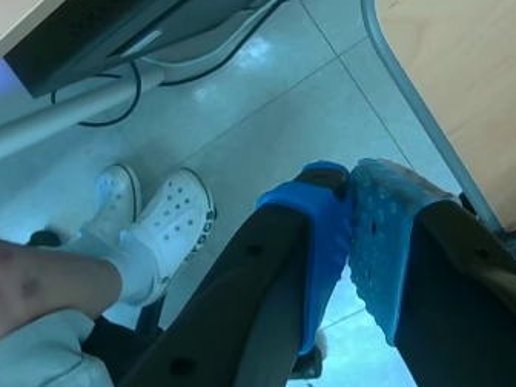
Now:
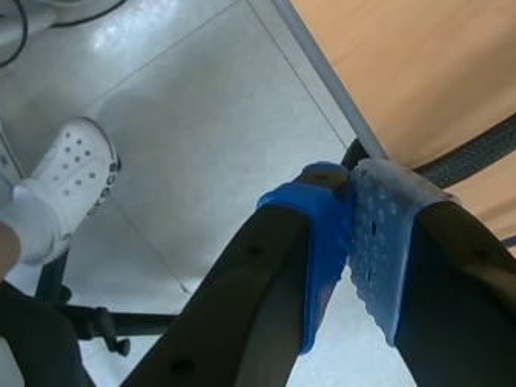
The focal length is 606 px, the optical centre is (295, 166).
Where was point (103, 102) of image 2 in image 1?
[203, 154]
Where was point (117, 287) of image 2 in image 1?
hidden
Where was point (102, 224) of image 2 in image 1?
[196, 270]
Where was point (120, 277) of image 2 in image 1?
hidden
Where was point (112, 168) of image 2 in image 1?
[209, 216]
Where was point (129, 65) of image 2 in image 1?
[228, 120]
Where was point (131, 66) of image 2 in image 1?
[230, 121]
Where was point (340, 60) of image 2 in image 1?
[454, 131]
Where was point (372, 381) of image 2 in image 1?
out of view
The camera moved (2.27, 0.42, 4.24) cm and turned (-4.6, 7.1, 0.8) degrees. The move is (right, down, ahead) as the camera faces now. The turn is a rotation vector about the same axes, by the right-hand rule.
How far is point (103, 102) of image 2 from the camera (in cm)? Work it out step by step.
In image 1: (203, 154)
Lens distortion: small
With the camera's turn undone = (203, 154) rotated by (4.6, -7.1, -0.8) degrees = (123, 106)
Parallax in x = 123 - 103 = 20 px
Pixels from centre = 123 - 295 = -172 px
Depth = (focal length × move right - pixels from centre × move ahead) / parallax = (606 × 2.27 - (-172) × 4.24) / 20 = (1375.62 - (-729.28)) / 20 = 2104.9 / 20 = 105.2 cm
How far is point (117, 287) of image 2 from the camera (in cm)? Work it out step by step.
In image 1: hidden, so can't triangulate
Estimated depth ≈ 120.4 cm
